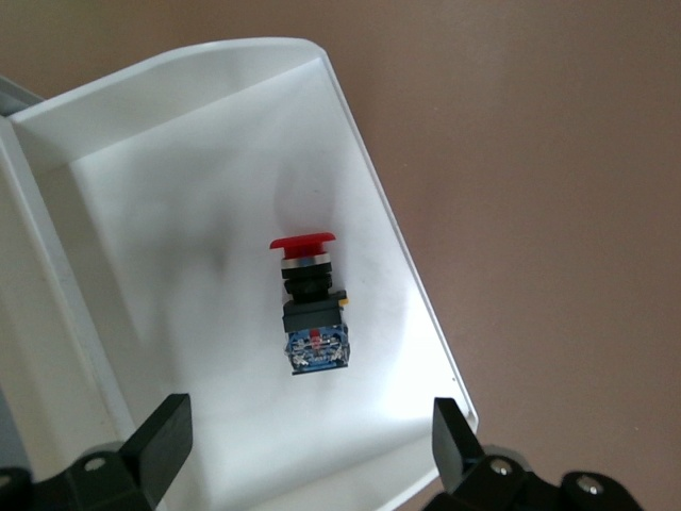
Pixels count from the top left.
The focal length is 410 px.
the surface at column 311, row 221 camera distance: 26.4cm
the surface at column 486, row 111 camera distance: 40.6cm
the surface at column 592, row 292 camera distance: 39.7cm
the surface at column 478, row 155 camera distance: 40.5cm
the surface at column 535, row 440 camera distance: 39.5cm
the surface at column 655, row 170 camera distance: 39.7cm
